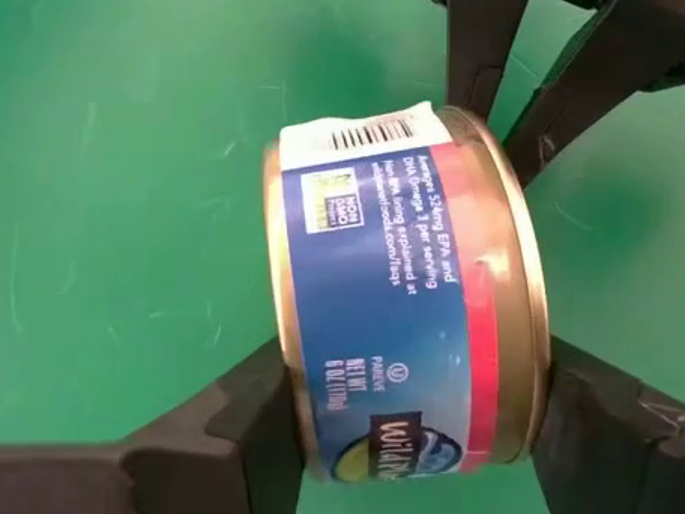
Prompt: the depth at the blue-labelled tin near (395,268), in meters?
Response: 0.081 metres.

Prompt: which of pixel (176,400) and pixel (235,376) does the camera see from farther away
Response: Pixel (176,400).

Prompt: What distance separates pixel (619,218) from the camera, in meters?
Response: 0.168 metres.

